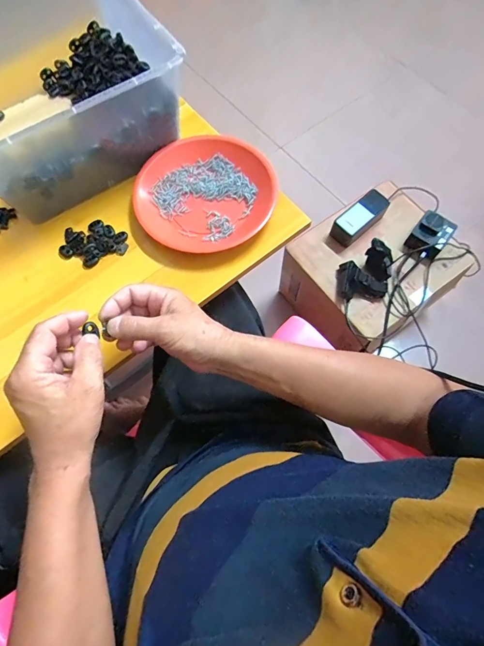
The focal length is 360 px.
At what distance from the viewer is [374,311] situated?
74.4cm

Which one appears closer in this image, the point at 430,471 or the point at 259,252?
the point at 430,471

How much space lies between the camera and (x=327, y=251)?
0.80m

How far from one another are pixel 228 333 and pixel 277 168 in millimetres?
992

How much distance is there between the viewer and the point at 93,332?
0.35 m

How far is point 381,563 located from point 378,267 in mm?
628

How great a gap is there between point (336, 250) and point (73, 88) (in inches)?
22.41

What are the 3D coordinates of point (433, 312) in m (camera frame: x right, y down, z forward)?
(0.523, -0.028, 0.992)

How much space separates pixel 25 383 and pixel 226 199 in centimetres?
35.5

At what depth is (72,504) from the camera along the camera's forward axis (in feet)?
0.96

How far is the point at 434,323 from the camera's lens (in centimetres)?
99.9

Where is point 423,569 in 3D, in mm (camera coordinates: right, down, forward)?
(98, 133, 196)

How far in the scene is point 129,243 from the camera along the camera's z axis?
0.50m

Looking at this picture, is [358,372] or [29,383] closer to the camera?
[29,383]

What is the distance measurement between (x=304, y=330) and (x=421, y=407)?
159 millimetres

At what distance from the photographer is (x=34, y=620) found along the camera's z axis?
25.9 centimetres

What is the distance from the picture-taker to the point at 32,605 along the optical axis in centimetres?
26.5

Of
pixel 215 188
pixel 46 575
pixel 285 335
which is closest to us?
pixel 46 575

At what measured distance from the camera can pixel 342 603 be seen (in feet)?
0.66

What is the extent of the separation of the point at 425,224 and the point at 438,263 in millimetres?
88

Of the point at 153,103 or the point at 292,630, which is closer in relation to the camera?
the point at 292,630

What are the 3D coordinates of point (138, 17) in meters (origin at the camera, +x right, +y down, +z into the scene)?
(-0.136, -0.401, 0.478)

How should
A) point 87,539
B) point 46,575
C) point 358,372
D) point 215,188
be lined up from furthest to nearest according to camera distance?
point 215,188 → point 358,372 → point 87,539 → point 46,575
